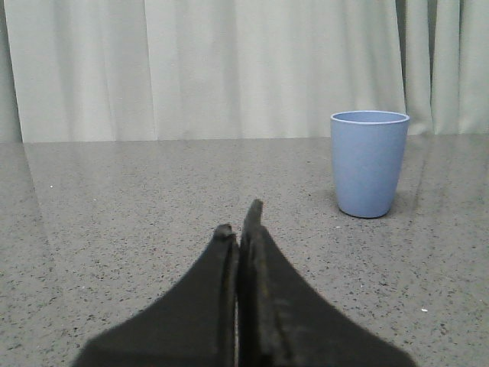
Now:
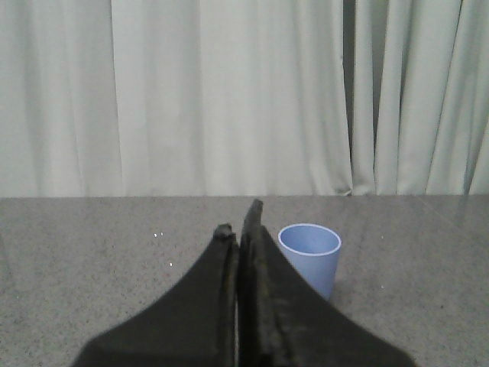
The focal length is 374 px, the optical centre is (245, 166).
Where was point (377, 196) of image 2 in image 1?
[436, 136]
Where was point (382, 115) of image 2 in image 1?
[439, 38]
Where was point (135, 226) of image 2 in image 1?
[168, 159]
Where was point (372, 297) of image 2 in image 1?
[446, 202]
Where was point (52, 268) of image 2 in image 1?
[79, 187]
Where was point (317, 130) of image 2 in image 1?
[365, 60]
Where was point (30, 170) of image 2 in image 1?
[62, 115]
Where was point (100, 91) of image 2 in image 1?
[130, 23]
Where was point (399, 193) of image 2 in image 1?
[461, 130]
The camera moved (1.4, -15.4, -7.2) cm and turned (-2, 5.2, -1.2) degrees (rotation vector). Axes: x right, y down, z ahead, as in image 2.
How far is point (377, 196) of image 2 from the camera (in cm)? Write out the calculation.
Same point in image 1: (436, 136)
Lens distortion: small
With the camera's turn undone = (436, 136) rotated by (2, -5.2, 1.2) degrees = (396, 128)
Shift in y = 128 - 196 = -68 px
Pixels from centre = 128 - 166 = -38 px
Depth = (focal length · move down - pixels from centre · move ahead) / shift = (374 · (-15.4) - (-38) · (-7.2)) / (-68) = (-5759.6 - 273.6) / (-68) = -6033.2 / (-68) = 88.7 cm
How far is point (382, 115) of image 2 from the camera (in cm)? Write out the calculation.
Same point in image 1: (439, 38)
Lens distortion: small
With the camera's turn undone = (439, 38) rotated by (2, -5.2, 1.2) degrees = (402, 33)
Shift in y = 33 - 115 = -82 px
Pixels from centre = 33 - 166 = -133 px
Depth = (focal length · move down - pixels from centre · move ahead) / shift = (374 · (-15.4) - (-133) · (-7.2)) / (-82) = (-5759.6 - 957.6) / (-82) = -6717.2 / (-82) = 81.9 cm
